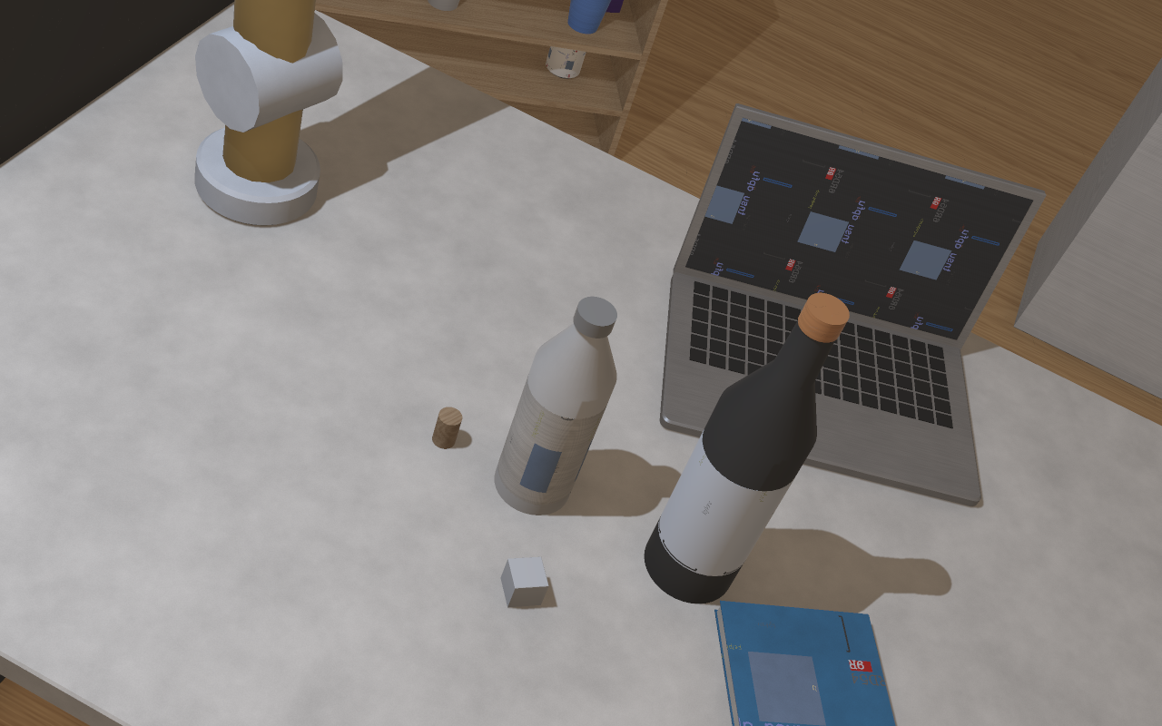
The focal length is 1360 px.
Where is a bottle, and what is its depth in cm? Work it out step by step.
Pixel: (743, 463)
Endpoints: (707, 423), (799, 469)
Apparent size = √((799 - 707)² + (469 - 423)²) = 103 px
Physical size ≈ 7.3 cm
Distance from the camera = focal length × physical size / apparent size = 1360 × 7.3 / 103 = 96.4 cm
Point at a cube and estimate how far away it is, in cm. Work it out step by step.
Pixel: (524, 582)
Endpoints: (523, 558), (526, 605)
Apparent size = √((526 - 523)² + (605 - 558)²) = 47 px
Physical size ≈ 3.6 cm
Distance from the camera = focal length × physical size / apparent size = 1360 × 3.6 / 47 = 104.2 cm
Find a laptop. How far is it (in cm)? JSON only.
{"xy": [864, 252], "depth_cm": 131.6}
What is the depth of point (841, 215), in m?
1.294
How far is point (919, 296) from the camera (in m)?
1.342
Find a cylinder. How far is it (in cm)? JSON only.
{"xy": [447, 427], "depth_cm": 111.0}
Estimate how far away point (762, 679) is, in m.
1.037
